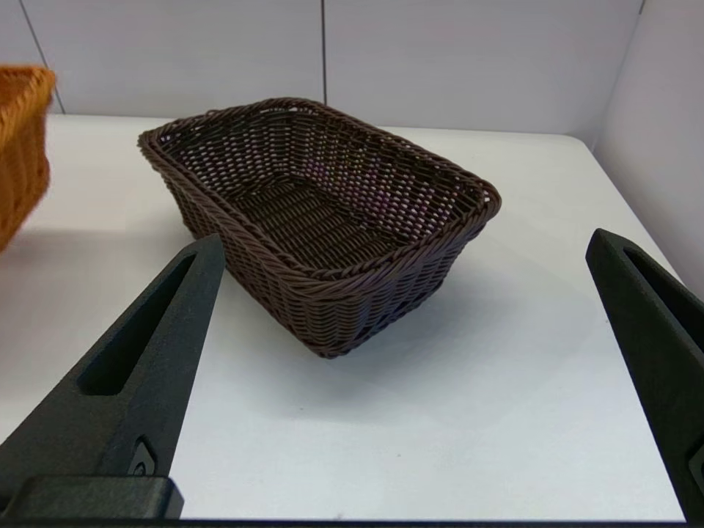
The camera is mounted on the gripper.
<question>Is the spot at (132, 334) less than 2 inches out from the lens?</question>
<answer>no</answer>
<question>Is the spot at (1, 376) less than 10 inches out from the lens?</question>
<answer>no</answer>
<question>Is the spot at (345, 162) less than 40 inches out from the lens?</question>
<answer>yes</answer>
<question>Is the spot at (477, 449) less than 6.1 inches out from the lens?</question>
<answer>no</answer>
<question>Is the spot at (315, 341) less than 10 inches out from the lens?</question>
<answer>no</answer>
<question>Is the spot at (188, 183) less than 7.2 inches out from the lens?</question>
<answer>no</answer>
